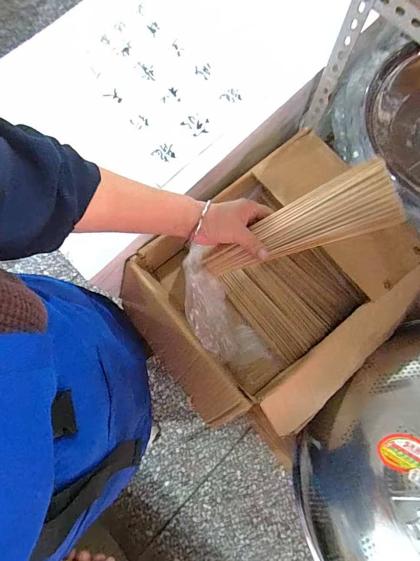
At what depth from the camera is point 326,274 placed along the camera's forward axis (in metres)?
0.616

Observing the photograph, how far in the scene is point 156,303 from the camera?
547 mm

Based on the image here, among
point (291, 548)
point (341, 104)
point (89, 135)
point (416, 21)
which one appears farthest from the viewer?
point (291, 548)

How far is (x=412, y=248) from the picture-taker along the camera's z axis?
0.584 meters

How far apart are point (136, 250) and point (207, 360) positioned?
0.701 feet

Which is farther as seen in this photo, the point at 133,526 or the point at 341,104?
the point at 133,526

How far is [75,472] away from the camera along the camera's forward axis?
28.4 centimetres

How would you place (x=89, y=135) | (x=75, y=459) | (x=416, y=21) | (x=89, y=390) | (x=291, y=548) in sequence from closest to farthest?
1. (x=75, y=459)
2. (x=89, y=390)
3. (x=416, y=21)
4. (x=89, y=135)
5. (x=291, y=548)

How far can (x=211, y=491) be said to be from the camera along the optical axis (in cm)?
110.9

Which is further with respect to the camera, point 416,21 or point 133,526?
point 133,526

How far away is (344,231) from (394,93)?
44.5cm

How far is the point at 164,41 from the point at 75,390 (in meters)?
0.641

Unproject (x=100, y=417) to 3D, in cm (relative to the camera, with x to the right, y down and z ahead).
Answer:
(-11.2, 14.0, 34.5)

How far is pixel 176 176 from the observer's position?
0.559m

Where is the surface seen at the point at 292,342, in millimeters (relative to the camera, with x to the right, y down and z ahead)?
(150, 113, 613)

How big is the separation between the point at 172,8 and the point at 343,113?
1.305 feet

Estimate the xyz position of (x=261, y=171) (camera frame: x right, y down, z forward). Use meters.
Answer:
(0.092, -0.195, 0.605)

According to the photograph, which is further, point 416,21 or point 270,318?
point 270,318

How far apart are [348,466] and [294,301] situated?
40.3 centimetres

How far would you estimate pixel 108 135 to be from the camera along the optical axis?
23.13 inches

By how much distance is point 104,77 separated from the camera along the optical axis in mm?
615

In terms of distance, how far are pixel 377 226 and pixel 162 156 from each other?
35.9 centimetres

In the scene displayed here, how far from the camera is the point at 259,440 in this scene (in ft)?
3.721
